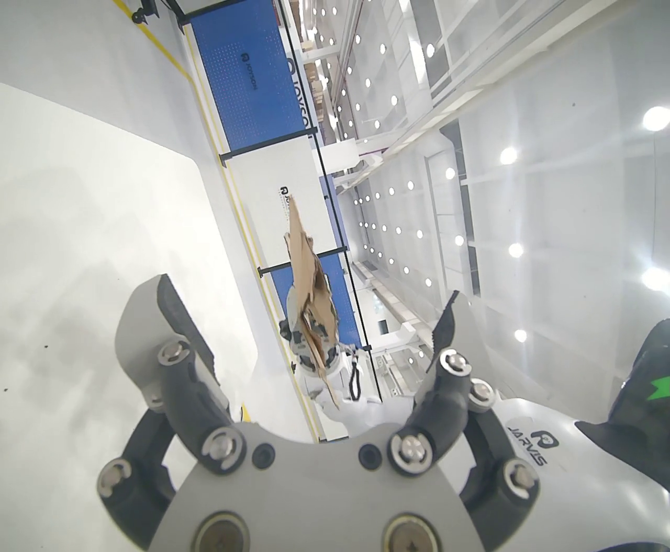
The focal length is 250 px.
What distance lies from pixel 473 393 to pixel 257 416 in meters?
2.348

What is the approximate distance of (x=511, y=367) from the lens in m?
4.792

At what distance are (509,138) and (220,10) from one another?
4526mm

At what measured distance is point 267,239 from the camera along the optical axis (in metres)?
3.148

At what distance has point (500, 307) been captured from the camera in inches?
192.06

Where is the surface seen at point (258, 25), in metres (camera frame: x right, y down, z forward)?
(-0.665, -2.764, 2.535)

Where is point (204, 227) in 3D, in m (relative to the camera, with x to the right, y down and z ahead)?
(-0.286, -0.133, 0.616)

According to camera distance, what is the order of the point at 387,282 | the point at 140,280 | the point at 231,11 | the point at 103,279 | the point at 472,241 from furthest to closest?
the point at 387,282 → the point at 472,241 → the point at 231,11 → the point at 140,280 → the point at 103,279

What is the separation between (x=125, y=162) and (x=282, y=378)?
307.9cm

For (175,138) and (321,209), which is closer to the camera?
(175,138)

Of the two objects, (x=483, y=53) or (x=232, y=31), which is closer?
(x=232, y=31)

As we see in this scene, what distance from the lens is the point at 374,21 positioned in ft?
17.211

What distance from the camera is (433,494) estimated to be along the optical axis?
0.050 meters

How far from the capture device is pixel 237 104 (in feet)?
9.010

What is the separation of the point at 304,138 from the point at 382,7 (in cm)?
489.6

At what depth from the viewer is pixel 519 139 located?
381.8 cm

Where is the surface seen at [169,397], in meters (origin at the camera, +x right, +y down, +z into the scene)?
(-0.043, 0.033, 0.070)

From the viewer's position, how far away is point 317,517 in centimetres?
4.7

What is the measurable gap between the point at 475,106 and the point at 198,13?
4.595 metres

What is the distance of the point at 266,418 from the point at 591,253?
465.3 cm

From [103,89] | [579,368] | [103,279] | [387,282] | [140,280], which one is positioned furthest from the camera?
[387,282]

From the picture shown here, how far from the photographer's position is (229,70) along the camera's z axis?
8.719ft
